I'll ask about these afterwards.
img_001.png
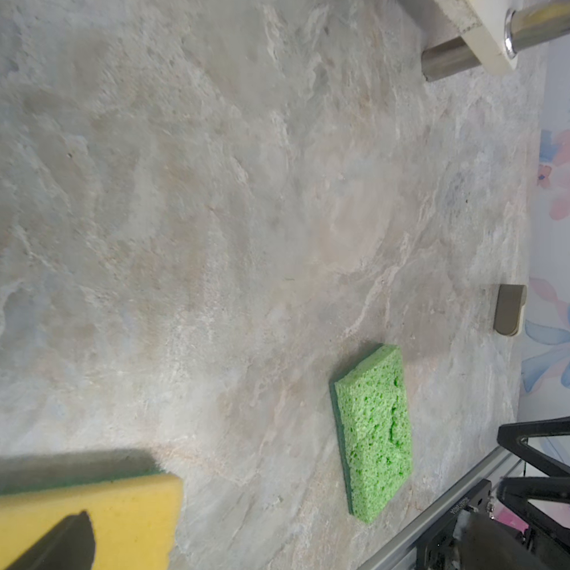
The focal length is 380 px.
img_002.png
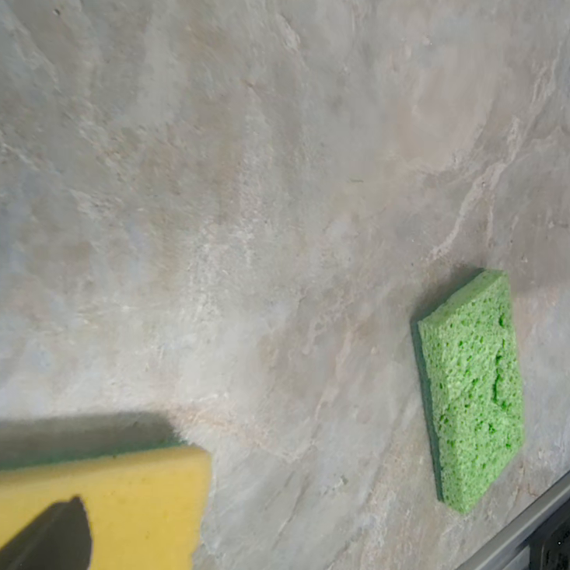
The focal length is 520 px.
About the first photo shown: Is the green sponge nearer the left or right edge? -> Right
